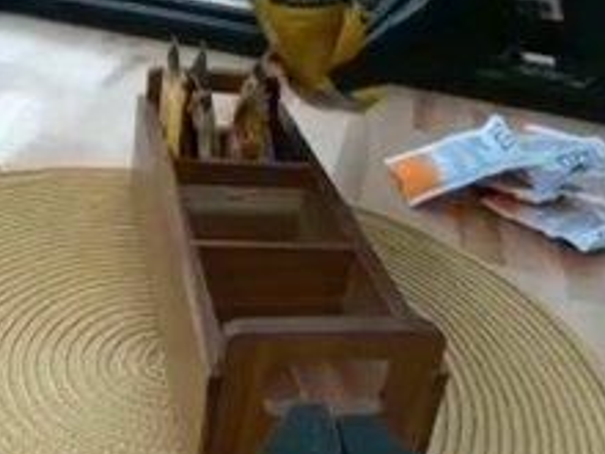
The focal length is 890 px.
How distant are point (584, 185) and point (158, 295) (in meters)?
0.345

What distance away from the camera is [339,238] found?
1.149 ft

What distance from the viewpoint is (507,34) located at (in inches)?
16.83

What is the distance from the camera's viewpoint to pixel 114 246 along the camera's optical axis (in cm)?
42.4

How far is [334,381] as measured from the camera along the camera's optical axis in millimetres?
261

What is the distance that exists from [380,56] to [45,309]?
193 millimetres

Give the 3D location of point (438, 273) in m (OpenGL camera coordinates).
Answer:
(0.068, -0.024, -0.453)

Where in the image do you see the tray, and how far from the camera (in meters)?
(270, 262), 0.336 meters

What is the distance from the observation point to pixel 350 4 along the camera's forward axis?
437 mm

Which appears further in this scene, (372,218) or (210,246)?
(372,218)

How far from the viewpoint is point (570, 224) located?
0.523 m

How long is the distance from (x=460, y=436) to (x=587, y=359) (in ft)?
0.309

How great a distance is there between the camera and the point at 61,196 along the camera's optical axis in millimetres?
459

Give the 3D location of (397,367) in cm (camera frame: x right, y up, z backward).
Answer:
(2.9, -4.3, -27.0)

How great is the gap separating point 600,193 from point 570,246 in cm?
9.4

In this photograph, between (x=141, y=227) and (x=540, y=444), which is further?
(x=141, y=227)

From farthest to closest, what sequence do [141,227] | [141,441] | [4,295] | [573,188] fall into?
[573,188] > [141,227] > [4,295] > [141,441]

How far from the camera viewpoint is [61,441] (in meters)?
0.296
